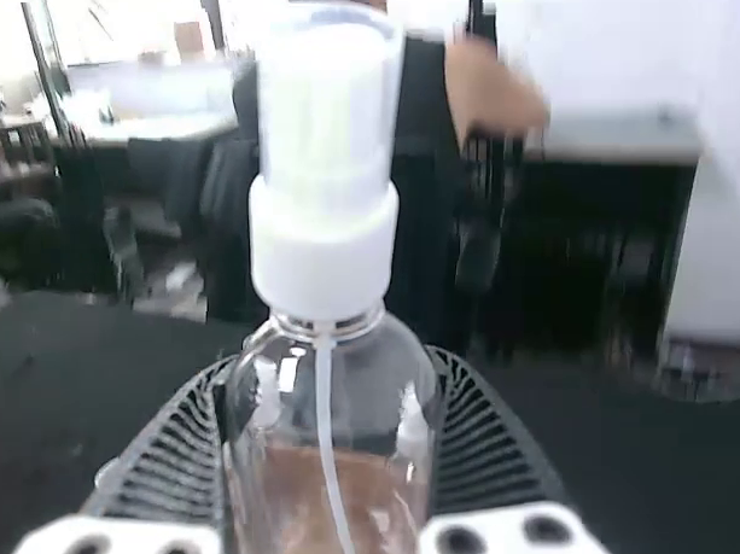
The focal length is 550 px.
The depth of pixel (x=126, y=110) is 236 centimetres.
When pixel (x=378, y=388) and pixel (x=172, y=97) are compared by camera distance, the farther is pixel (x=172, y=97).
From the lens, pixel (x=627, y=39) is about 136 centimetres away.
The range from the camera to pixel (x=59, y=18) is 233 centimetres.
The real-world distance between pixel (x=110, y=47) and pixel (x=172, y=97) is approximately 39 centimetres.
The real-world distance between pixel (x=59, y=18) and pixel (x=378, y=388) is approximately 283 centimetres.
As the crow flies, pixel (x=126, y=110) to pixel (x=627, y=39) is 198 centimetres.
